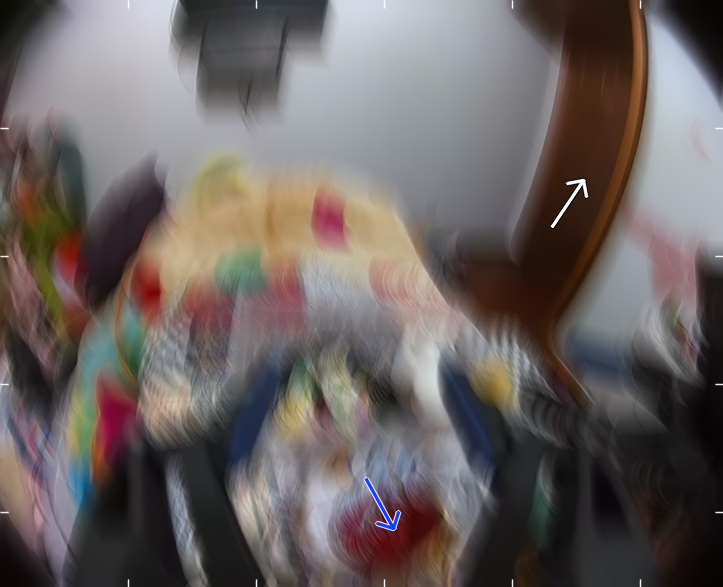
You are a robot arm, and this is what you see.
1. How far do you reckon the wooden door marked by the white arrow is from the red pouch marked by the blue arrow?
210 centimetres
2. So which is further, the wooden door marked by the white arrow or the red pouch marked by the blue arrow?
the wooden door
